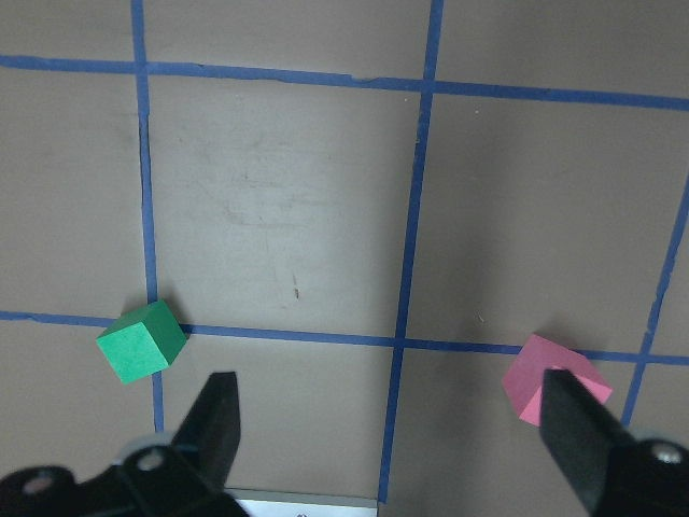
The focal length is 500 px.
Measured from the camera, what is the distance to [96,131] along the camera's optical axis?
435mm

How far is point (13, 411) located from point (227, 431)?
0.525 meters

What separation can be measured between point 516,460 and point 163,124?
1.585ft

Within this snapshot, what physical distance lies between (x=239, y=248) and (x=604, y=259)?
1.104 ft

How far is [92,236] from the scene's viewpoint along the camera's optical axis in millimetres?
464

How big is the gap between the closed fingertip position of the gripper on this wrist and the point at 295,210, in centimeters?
31.2

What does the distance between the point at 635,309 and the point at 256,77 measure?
1.335ft

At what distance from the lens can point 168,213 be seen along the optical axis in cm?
45.6

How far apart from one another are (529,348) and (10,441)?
21.72 inches

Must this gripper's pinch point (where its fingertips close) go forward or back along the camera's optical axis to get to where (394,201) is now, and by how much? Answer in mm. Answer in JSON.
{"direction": "forward", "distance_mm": 291}

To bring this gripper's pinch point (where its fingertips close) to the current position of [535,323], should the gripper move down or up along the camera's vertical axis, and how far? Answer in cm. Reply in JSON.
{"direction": "down", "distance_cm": 2.6}

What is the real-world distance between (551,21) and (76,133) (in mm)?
407

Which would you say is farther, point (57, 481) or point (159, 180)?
point (159, 180)

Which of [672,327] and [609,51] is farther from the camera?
[672,327]

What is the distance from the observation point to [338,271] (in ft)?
1.547

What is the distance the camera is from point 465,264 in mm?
467

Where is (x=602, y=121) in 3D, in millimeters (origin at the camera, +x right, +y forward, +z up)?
(210, 425, 115)

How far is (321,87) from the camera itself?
0.420 m

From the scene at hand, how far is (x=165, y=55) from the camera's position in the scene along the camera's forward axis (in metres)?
0.414

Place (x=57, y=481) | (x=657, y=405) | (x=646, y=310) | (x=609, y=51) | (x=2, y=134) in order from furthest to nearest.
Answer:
(x=657, y=405)
(x=646, y=310)
(x=2, y=134)
(x=609, y=51)
(x=57, y=481)

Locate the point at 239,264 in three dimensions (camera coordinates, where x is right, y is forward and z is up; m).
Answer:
(-0.106, 0.471, -0.007)

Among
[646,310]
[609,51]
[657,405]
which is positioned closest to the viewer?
[609,51]

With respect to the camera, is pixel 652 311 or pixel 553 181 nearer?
pixel 553 181

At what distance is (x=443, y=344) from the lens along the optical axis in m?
0.494

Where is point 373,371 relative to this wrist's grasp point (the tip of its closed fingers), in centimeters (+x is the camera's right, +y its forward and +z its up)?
(0.8, 34.5, -7.6)

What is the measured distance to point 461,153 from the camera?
0.435m

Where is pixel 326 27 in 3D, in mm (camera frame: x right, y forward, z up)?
(-21, 406, 185)
